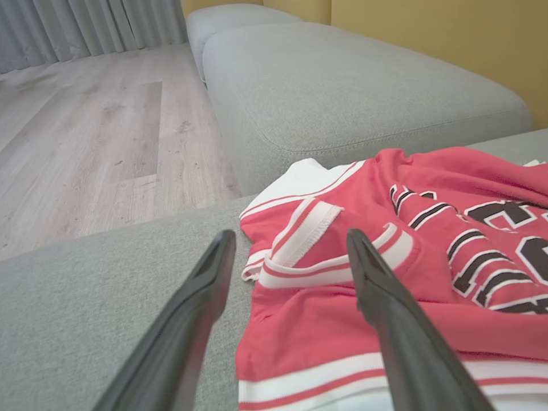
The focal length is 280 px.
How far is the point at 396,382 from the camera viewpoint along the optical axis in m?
0.062

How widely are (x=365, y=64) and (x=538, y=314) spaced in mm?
626

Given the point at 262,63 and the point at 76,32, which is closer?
the point at 262,63

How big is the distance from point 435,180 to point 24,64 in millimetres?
3777

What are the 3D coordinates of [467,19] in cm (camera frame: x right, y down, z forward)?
(46.8, -45.3, 64.3)

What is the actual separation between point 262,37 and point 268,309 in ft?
3.301

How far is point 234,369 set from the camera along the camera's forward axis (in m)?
0.146

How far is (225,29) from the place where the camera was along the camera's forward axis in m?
1.184

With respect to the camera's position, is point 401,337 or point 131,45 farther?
point 131,45

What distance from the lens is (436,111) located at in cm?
46.0

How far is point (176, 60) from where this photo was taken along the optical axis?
7.815ft

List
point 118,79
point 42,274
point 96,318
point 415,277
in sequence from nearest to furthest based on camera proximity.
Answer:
point 415,277 < point 96,318 < point 42,274 < point 118,79

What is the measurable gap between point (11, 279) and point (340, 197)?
291 mm

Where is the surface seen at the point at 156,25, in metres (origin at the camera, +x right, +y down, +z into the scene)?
(-1.171, -1.794, 2.858)

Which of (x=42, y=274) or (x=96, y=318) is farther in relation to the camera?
(x=42, y=274)

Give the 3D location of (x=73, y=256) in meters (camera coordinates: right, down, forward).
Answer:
(-0.175, 0.044, 0.248)

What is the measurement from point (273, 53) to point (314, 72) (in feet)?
0.740

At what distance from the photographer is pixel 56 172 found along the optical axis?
1.098 metres

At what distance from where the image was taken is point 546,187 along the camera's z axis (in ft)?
0.671

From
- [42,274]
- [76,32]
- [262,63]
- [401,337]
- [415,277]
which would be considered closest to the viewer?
[401,337]

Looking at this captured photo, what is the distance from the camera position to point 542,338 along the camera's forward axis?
11.1 cm

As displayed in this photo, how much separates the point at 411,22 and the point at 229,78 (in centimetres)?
58.2

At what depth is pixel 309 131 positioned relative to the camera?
1.435 feet
